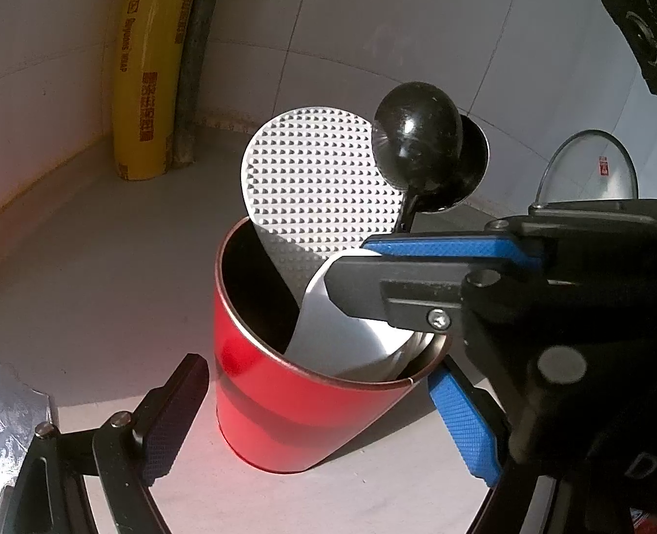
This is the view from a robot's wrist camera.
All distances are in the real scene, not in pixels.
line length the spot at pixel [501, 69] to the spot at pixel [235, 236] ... 0.512 metres
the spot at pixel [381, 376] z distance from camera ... 0.114 metres
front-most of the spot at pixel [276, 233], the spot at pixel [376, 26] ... The spot at pixel [276, 233]
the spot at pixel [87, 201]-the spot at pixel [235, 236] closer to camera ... The spot at pixel [235, 236]
